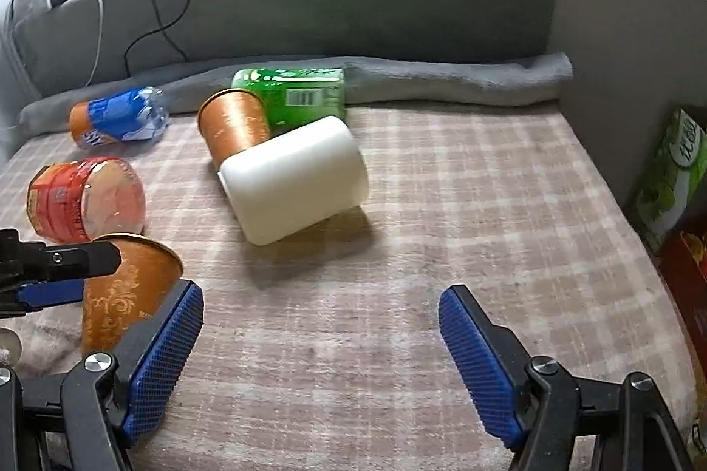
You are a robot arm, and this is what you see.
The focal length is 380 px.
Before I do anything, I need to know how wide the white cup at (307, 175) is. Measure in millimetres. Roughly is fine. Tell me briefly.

67 millimetres

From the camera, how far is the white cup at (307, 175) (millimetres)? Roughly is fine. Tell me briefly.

Estimated at 254 millimetres.

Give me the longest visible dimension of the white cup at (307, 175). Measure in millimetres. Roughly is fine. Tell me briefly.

Around 95 millimetres, longest side.

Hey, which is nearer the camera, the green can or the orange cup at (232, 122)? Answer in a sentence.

The orange cup is the nearer one.

